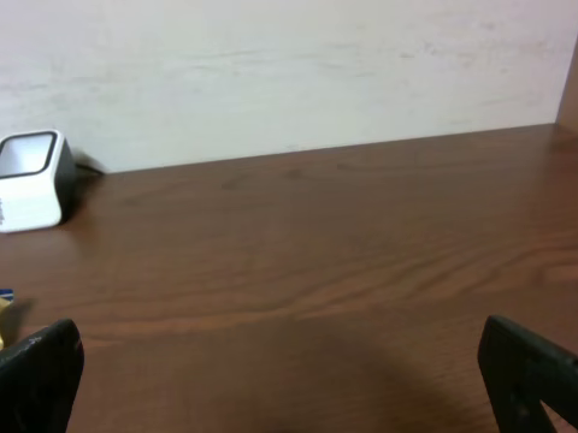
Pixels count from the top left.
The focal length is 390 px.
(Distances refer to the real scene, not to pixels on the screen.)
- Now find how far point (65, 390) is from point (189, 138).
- 20.4 inches
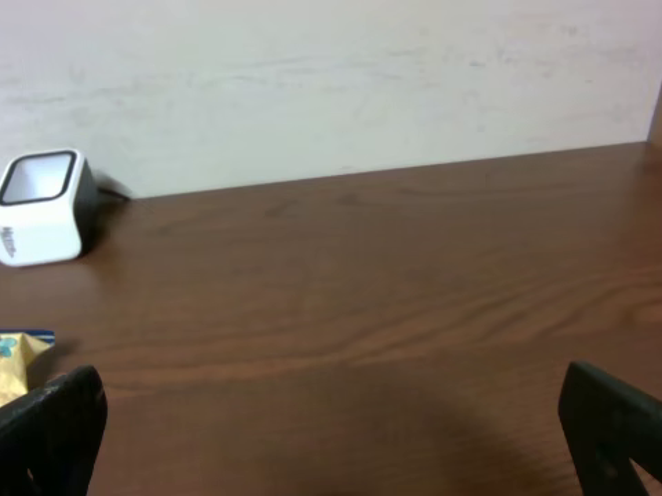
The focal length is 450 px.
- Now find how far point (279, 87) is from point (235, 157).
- 4.2 inches
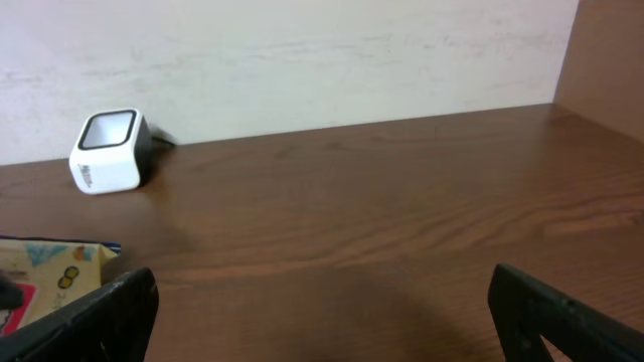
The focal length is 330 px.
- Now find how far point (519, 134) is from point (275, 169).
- 15.7 inches
